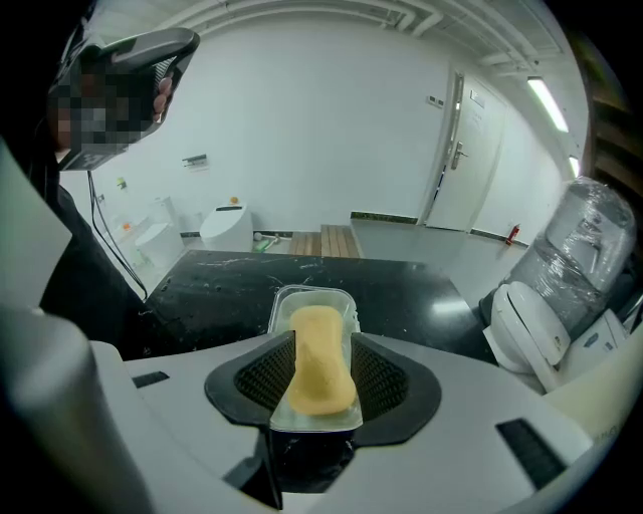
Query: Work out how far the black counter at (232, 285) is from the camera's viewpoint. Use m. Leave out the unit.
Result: 0.19
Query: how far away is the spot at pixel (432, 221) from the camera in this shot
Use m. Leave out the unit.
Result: 1.72
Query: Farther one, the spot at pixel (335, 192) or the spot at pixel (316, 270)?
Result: spot at pixel (335, 192)
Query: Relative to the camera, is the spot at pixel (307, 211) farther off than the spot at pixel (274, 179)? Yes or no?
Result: yes
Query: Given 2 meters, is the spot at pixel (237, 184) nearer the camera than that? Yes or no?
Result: yes
